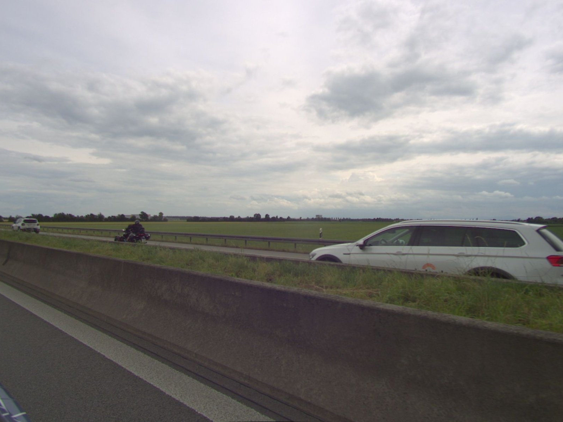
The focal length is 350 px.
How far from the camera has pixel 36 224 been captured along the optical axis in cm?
3446

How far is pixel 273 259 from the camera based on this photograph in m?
15.3

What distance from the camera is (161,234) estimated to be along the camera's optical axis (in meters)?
19.4

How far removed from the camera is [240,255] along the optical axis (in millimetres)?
16833

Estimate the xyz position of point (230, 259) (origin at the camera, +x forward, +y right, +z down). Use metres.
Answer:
(14.97, -2.18, 1.98)

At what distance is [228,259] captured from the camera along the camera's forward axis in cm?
1491

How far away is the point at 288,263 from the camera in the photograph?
13679 millimetres

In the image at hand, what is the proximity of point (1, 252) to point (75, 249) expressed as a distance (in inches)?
134

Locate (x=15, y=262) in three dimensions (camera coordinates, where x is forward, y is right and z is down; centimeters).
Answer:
(847, -659, 122)

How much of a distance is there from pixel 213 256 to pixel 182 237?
429 inches

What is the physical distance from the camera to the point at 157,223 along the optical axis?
19608 mm

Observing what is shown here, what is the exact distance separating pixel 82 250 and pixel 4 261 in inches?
121

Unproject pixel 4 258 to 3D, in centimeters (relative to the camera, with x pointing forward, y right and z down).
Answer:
(915, -744, 122)

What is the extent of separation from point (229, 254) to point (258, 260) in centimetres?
330

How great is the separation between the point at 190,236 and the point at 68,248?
1792cm

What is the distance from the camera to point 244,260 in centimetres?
1458

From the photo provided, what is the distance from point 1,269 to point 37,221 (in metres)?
31.0

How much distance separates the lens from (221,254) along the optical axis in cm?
1752
